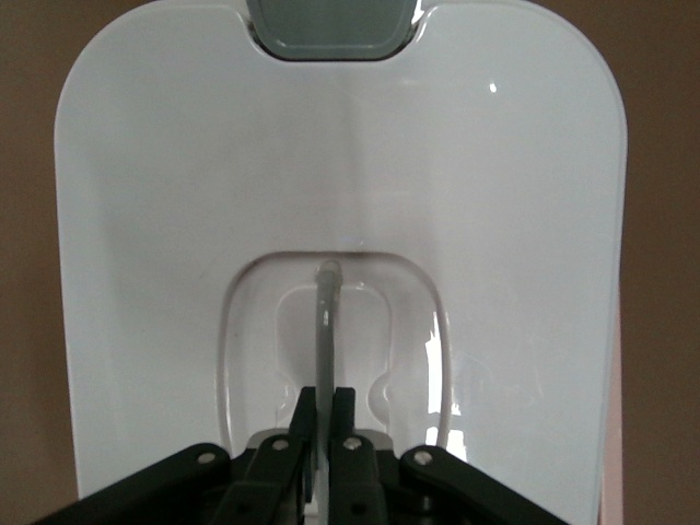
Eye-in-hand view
Query: What's the camera depth reading for the spot at (107,137)?
Result: 19.8 centimeters
Query: How far does the spot at (644,60) lie from the point of view of this shot?
Result: 31.8 centimeters
Query: What is the distance between the camera and the spot at (602,406)?
Result: 20.7 centimeters
Query: Can you estimate how far the spot at (126,423) is from the spot at (457,97)?
Result: 22.2 centimeters
Query: For the spot at (133,173) and the spot at (311,409), which is farther from the camera?
Result: the spot at (133,173)
Query: Give me the range from the camera to the spot at (126,423).
Result: 20.4 centimeters
Query: Estimate the true distance between the spot at (107,137) and the spot at (602,406).
Result: 27.1 centimeters
